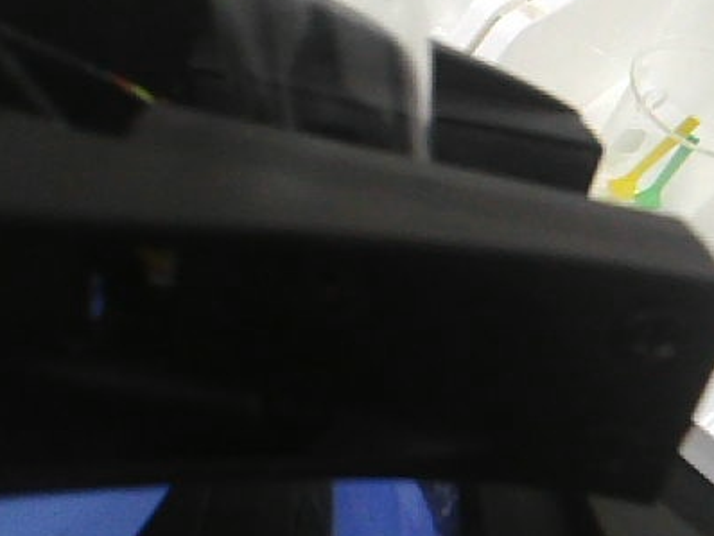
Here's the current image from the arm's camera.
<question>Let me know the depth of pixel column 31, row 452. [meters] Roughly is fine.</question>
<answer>0.06 meters</answer>
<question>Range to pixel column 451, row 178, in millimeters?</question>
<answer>64 millimeters</answer>
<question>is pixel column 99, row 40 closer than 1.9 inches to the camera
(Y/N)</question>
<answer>N</answer>
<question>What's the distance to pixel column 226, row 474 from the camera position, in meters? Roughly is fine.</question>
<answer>0.07 meters</answer>
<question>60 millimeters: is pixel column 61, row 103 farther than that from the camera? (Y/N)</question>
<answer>Y</answer>
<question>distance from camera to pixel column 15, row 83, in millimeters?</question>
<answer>94 millimeters</answer>
